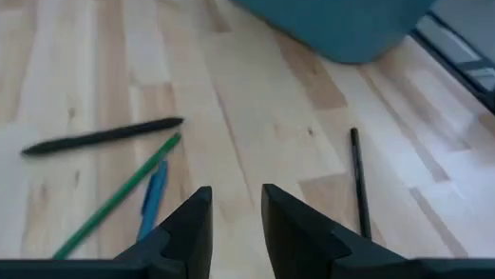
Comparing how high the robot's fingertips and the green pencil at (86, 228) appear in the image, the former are higher.
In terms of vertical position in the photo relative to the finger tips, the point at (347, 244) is further down.
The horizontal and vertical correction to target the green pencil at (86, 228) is 10.1cm left and 8.3cm down.
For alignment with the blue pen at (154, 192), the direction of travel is left.
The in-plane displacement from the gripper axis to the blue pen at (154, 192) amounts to 5.4cm left and 6.6cm down.
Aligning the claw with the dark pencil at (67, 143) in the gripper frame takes 13.6cm left and 3.7cm down.
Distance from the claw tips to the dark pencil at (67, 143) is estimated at 21.5cm.
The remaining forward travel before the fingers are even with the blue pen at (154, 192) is 12.5cm.
